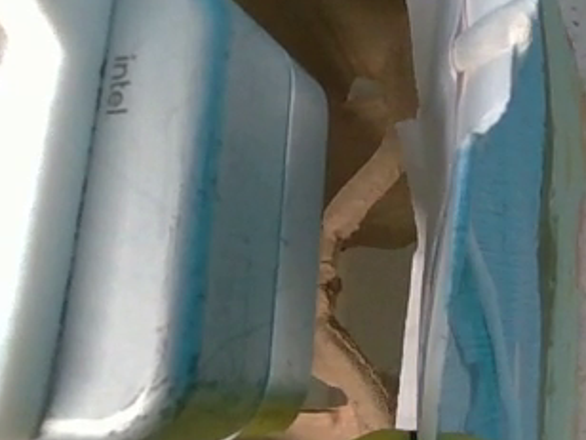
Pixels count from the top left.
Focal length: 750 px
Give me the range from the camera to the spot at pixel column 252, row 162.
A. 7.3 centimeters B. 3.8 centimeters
A

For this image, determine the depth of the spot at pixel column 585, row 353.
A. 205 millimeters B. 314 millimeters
B

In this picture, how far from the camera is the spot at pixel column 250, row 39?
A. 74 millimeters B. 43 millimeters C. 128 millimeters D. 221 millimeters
A

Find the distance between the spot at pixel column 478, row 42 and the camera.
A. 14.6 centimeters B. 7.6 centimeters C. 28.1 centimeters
B

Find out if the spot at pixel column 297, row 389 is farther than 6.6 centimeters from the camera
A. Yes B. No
A

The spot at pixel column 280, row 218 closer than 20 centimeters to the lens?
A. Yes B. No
A

